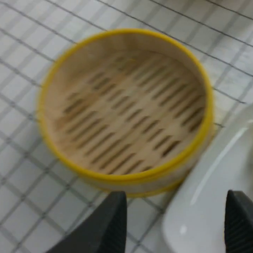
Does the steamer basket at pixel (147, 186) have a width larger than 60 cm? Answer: No
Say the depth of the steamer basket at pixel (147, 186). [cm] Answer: 36.9
